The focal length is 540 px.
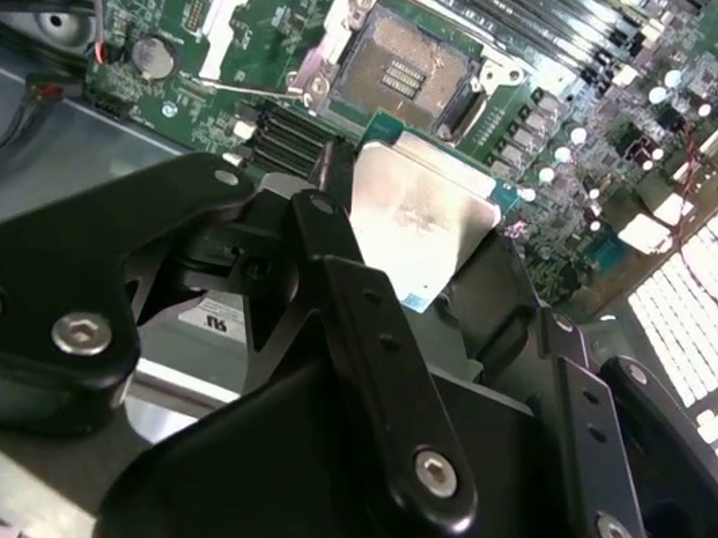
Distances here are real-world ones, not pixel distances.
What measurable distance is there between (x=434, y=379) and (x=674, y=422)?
0.162 ft

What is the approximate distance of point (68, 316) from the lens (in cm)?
6.4

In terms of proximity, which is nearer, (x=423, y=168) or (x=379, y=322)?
(x=379, y=322)

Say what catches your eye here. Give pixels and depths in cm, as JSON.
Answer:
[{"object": "cpu cover", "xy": [227, 19], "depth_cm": 20.4}]

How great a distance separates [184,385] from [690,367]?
217mm

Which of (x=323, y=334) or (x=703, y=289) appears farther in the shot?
(x=703, y=289)

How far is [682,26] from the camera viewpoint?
0.786 ft

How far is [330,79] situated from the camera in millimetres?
261

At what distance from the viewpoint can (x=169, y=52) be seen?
10.18 inches

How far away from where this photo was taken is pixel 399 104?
0.883 feet

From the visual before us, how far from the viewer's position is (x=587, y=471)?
7.5cm

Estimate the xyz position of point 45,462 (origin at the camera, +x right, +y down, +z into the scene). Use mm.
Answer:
(-34, 21, 59)

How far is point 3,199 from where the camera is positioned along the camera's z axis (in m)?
0.21

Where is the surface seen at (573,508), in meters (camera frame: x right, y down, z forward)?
(0.028, 0.031, 0.069)

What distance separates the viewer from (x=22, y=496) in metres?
0.06

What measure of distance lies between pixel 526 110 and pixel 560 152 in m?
0.03

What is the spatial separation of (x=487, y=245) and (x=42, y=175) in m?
0.19

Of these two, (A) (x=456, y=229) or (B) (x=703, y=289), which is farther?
(B) (x=703, y=289)
